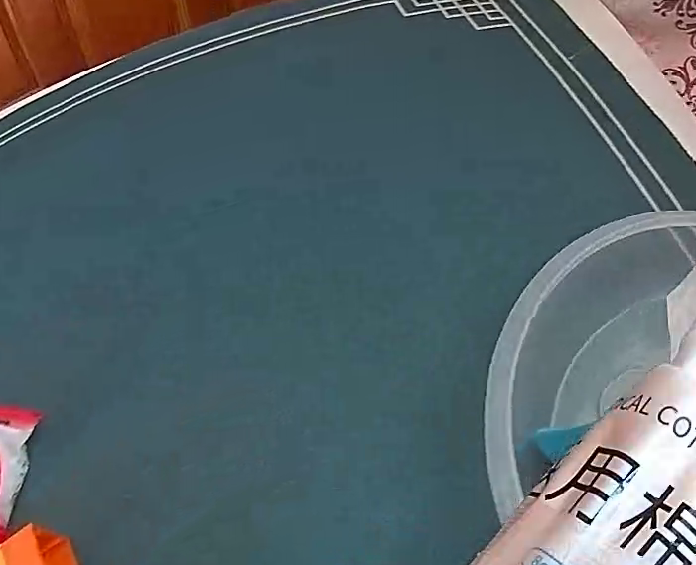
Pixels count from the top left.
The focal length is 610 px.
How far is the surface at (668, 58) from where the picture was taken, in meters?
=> about 0.426 meters
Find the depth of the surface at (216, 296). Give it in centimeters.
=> about 29.5 centimeters
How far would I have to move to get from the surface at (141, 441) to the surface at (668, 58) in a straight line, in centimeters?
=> about 45.5 centimeters
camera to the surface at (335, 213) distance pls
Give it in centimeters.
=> about 31.4 centimeters
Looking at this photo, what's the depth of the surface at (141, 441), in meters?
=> about 0.257 meters
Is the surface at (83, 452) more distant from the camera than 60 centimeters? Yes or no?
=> no
